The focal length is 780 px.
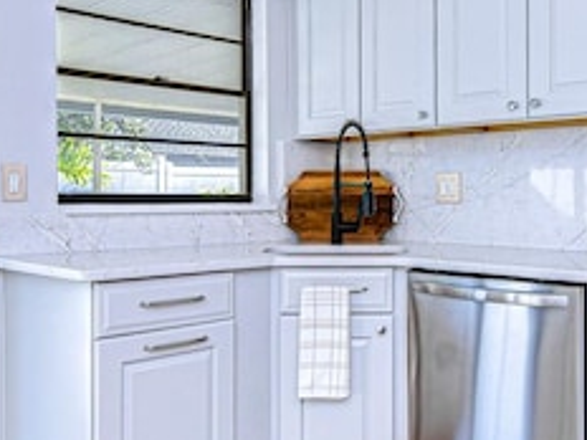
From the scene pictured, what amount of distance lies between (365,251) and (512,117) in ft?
2.29

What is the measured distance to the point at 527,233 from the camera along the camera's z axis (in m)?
2.86

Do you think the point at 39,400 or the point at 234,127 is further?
the point at 234,127

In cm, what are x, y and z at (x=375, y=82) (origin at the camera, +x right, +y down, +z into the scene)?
(34, -55, 305)

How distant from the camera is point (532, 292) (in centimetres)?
221

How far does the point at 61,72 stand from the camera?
287 cm

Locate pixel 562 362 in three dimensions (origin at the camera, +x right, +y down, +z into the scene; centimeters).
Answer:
(77, 40, 216)

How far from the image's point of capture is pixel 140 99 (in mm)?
3092

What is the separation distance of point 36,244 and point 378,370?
1.24 meters

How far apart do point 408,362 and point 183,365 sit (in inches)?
29.0

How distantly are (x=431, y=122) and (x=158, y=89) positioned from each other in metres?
1.11

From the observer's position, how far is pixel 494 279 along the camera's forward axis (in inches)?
91.5

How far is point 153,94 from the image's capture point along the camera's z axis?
3129 millimetres

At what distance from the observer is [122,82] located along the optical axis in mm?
3035

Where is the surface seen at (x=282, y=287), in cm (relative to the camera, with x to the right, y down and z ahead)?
(-3, 22, 267)

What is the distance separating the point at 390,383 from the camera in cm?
263

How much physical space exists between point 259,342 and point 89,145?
994 mm

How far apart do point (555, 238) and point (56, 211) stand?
1775 millimetres

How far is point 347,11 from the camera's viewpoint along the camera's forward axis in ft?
10.4

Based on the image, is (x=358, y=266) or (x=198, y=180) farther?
(x=198, y=180)
